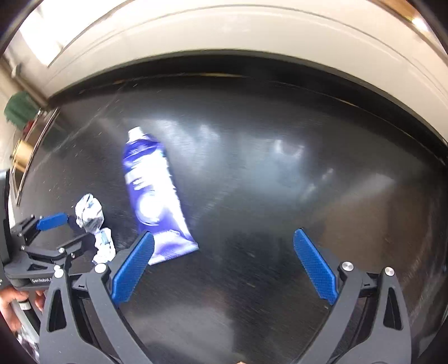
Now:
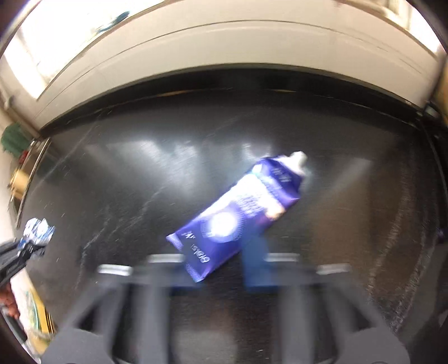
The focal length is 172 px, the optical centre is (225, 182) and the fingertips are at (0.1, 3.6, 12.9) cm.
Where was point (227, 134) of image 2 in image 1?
[260, 127]
